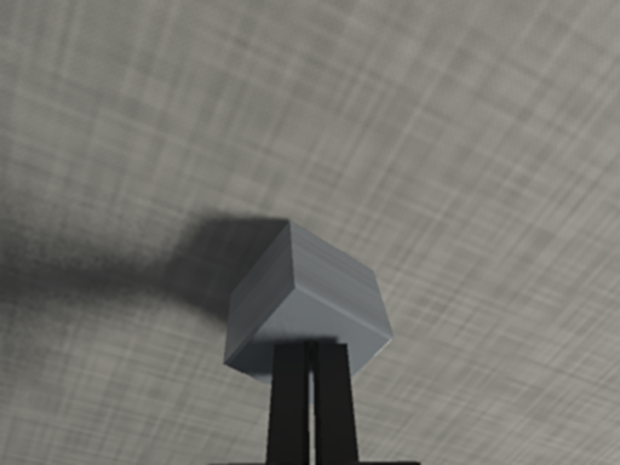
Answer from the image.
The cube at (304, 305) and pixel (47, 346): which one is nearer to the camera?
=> The cube at (304, 305).
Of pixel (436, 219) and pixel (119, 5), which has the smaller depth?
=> Pixel (119, 5).
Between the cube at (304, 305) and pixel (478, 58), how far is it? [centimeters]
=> 8 cm.
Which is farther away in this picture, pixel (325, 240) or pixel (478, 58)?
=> Pixel (325, 240).
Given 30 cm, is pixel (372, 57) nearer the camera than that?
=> Yes.
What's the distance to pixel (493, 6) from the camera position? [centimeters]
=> 12 cm.
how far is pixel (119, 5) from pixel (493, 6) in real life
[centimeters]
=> 9 cm.
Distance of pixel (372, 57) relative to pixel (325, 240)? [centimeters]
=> 6 cm.
